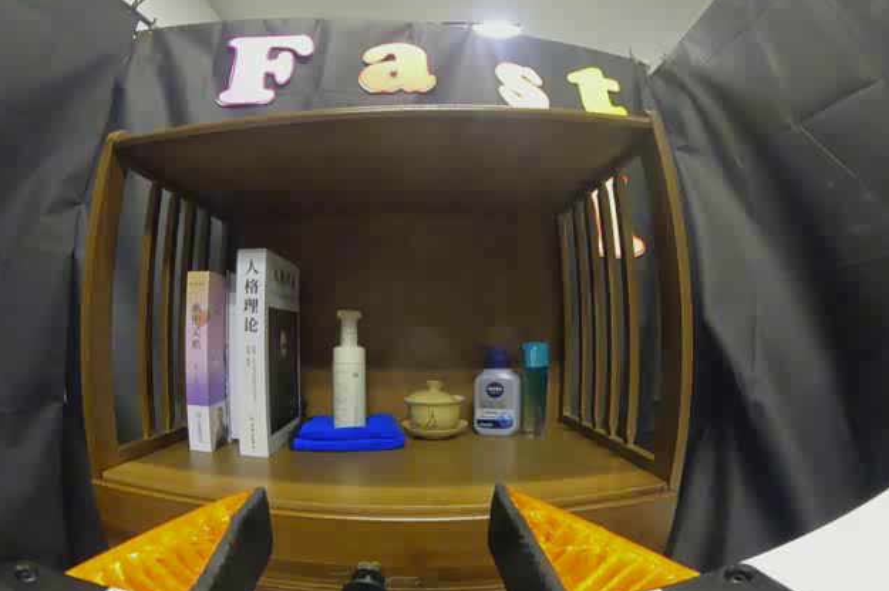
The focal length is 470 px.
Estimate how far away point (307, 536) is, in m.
0.33
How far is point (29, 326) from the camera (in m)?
0.72
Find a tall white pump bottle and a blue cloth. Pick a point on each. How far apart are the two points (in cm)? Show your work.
Tall white pump bottle: pixel (346, 354), depth ≈ 59.7 cm
Blue cloth: pixel (377, 436), depth ≈ 53.3 cm
Difference in the image plane ≈ 11.5 cm
Depth difference = 59.7 - 53.3 = 6.4 cm
Straight-line distance = sqrt(difference in the image plane^2 + depth difference^2) = sqrt(11.5^2 + 6.4^2) = 13.2 cm
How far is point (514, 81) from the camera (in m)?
1.22
